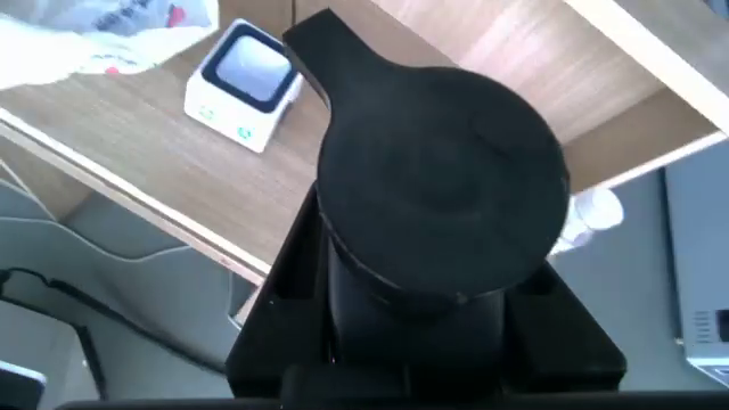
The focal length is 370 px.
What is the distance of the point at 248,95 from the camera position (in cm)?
38.7

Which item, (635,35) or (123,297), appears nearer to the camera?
(635,35)

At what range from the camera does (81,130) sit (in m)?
0.367

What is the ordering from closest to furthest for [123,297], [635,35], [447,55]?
[635,35]
[447,55]
[123,297]

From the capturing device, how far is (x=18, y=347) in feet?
2.121

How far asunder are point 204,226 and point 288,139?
5.85 inches

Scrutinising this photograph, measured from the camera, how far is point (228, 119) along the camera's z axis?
1.324ft

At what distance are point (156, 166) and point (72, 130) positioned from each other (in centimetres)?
8.4

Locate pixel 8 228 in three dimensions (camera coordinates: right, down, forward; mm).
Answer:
(-848, 54, 873)

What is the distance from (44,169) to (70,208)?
19.5 cm

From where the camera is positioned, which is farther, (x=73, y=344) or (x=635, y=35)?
(x=73, y=344)

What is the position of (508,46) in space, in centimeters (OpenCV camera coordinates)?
(22.5, -24.6, 56.3)

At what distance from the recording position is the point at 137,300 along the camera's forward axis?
36.16 inches

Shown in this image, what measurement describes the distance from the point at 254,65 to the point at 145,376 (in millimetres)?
836

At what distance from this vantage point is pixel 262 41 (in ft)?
1.368

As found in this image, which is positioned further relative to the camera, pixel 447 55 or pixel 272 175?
pixel 447 55

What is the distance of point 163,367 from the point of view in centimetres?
89.1

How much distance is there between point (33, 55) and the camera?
0.329 m

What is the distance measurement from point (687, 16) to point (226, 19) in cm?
57.3

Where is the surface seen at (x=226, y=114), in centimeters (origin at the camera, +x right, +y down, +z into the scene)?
(-14.8, -9.9, 39.9)

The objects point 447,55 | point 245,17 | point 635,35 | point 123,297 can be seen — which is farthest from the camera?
point 123,297

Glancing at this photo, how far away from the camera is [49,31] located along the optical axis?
0.333 m

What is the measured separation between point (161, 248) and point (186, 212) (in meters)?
0.708
